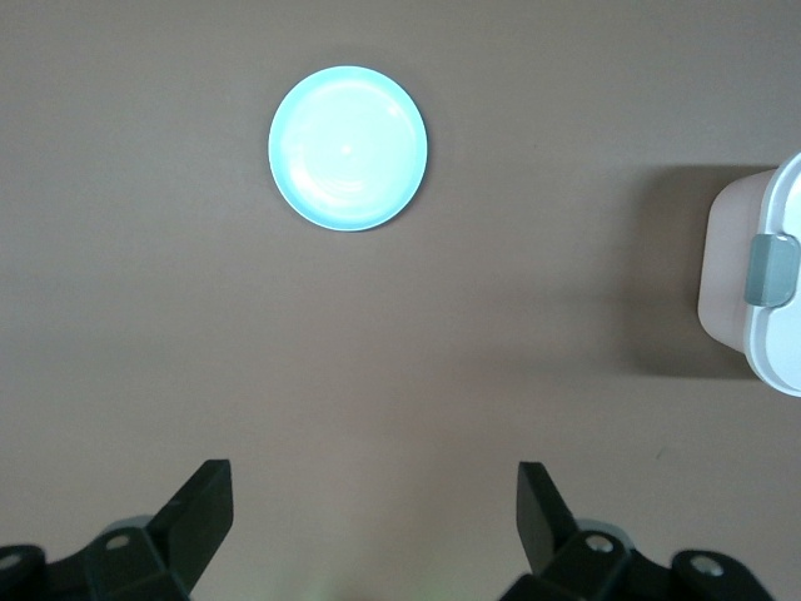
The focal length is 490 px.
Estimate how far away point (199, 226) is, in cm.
59.8
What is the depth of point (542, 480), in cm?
13.6
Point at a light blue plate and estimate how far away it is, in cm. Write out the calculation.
Location: (348, 144)
Opposite edges: (290, 91), (404, 205)
Size in the image = √((404 - 290)² + (205 - 91)²) = 161 px
Actual size ≈ 18.4 cm
Distance from the camera = focal length · actual size / size in the image = 490 · 18.4 / 161 = 56.0 cm
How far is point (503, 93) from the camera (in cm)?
56.2
